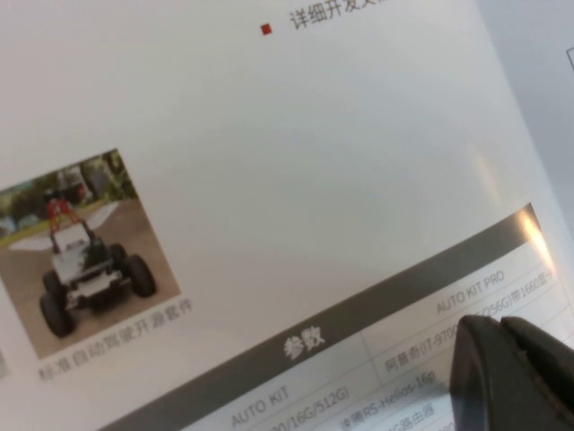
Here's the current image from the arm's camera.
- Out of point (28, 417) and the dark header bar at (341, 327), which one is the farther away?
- The dark header bar at (341, 327)
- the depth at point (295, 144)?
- Roughly 13.9cm
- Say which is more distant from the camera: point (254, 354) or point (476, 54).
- Point (476, 54)
